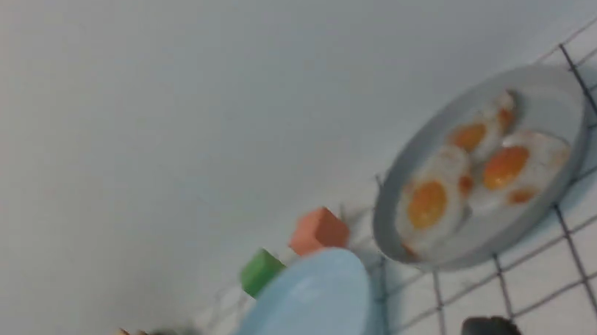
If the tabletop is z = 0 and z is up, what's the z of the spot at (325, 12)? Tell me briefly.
Its height is 15.0 cm.

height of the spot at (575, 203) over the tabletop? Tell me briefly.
Its height is 0.0 cm.

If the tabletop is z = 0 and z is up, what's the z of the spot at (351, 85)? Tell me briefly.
Its height is 8.7 cm.

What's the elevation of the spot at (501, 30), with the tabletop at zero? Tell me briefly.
Its height is 3.9 cm.

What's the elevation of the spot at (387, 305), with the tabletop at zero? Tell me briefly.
Its height is 0.0 cm.

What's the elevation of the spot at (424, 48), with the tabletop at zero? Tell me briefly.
Its height is 7.0 cm.

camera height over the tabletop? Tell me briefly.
It's 27.5 cm up.

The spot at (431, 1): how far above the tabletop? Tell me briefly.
It's 9.7 cm up.

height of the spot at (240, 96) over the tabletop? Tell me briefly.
It's 14.7 cm up.

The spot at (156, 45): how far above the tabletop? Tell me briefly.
It's 23.1 cm up.

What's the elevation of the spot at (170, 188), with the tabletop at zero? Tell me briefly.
Its height is 12.8 cm.

